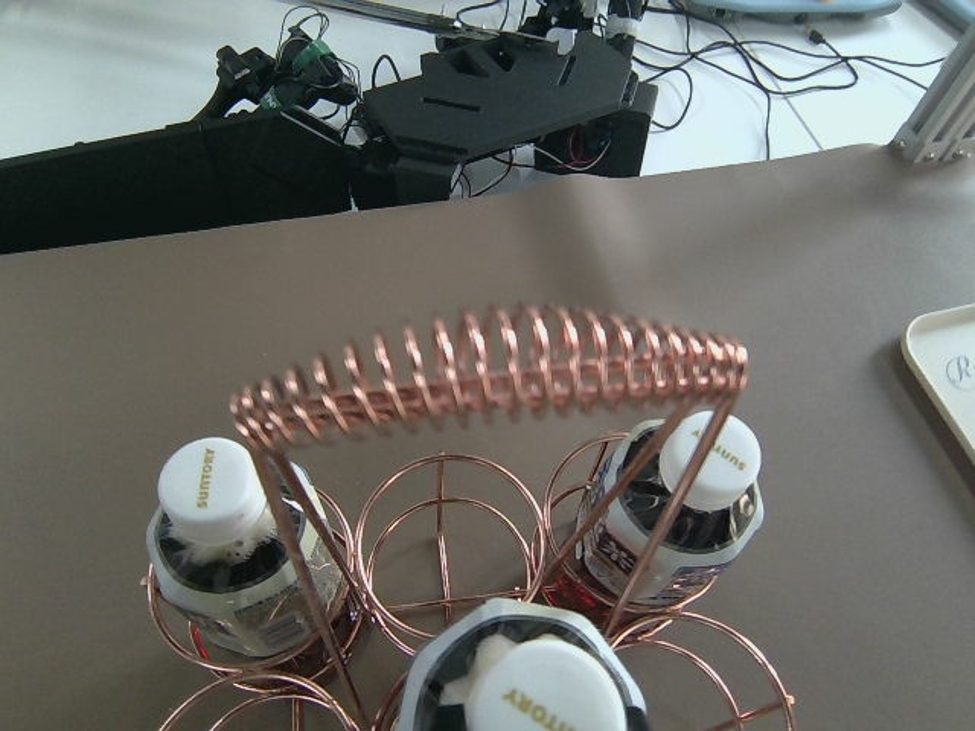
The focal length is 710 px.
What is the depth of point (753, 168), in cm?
63.4
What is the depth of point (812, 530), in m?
0.452
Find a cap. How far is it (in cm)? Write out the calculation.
Pixel: (210, 494)
Edge pixels: (192, 442), (227, 541)
Size in the image = √((227 − 192)² + (541 − 442)²) = 105 px
Real size ≈ 3.4 cm
Distance = focal length × real size ÷ size in the image = 710 × 3.4 ÷ 105 = 23.0 cm
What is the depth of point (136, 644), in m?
0.391
